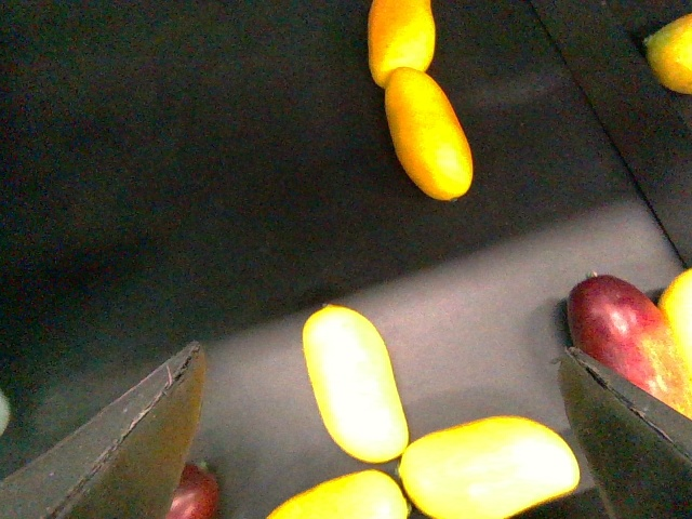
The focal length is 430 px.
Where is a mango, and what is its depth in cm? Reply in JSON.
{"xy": [354, 381], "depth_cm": 29.4}
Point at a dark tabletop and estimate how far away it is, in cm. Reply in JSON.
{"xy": [162, 162], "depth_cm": 41.3}
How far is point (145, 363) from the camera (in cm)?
35.8
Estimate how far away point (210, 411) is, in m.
0.344
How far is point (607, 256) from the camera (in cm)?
35.5
